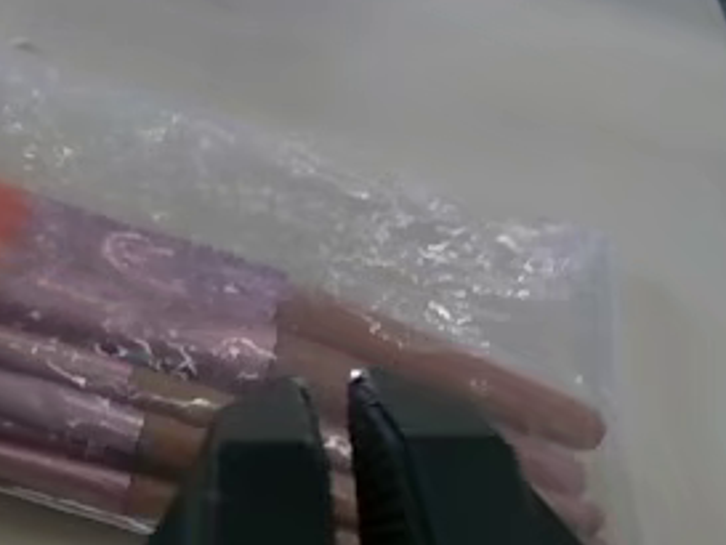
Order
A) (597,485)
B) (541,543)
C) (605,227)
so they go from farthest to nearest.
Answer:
(605,227) → (597,485) → (541,543)

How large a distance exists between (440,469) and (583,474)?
0.252 feet

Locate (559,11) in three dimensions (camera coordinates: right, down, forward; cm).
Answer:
(4.4, -5.9, 24.7)

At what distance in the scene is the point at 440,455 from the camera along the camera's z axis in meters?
0.078

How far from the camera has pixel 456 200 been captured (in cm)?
18.6

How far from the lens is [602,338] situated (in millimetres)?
172

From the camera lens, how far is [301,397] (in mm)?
91

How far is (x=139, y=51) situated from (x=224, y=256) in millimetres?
53

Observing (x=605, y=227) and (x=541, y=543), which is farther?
(x=605, y=227)

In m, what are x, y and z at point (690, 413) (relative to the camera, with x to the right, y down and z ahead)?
(0.049, 0.021, 0.166)

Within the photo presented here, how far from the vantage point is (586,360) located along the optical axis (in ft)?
0.548

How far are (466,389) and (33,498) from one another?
6.3 cm

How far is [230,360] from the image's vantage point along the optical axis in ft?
0.465

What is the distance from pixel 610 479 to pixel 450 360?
0.027 metres

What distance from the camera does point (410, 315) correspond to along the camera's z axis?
162 mm

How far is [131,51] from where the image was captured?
189mm

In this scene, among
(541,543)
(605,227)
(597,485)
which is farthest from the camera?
(605,227)

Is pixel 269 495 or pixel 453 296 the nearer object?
pixel 269 495

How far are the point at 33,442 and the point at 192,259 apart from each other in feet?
0.132

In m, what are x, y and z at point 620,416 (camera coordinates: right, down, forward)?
(0.038, 0.021, 0.161)

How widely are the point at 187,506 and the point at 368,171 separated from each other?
118mm

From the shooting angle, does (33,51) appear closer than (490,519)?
No

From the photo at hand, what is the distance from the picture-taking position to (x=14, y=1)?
0.189 meters
